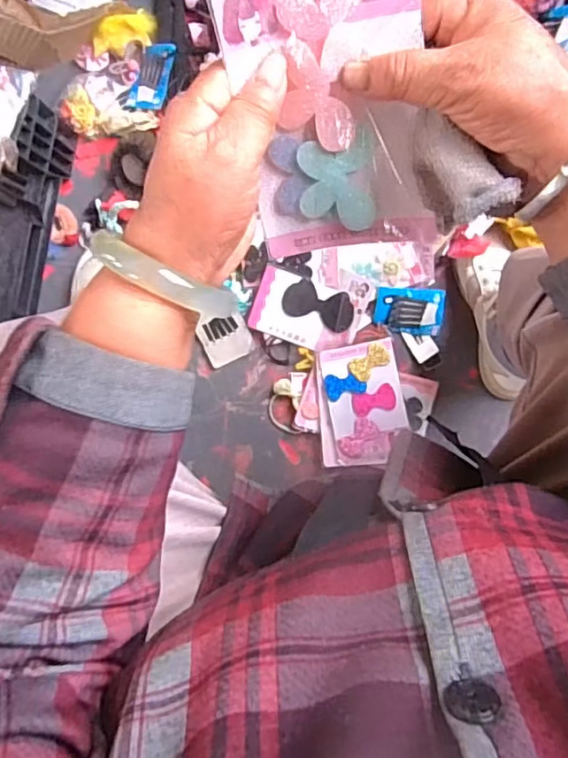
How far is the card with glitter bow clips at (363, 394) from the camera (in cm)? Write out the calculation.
Endpoints: (363, 342), (363, 466)
Physical size ≈ 15.7 cm
Apparent size = 466 - 342 = 124 px
Focal length ≈ 590 px
Depth = focal length × physical size / apparent size = 590 × 15.7 / 124 = 74.7 cm
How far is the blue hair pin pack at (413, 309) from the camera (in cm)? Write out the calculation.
Endpoints: (373, 311), (445, 311)
Physical size ≈ 9.4 cm
Apparent size = 445 - 373 = 72 px
Depth = focal length × physical size / apparent size = 590 × 9.4 / 72 = 77.0 cm
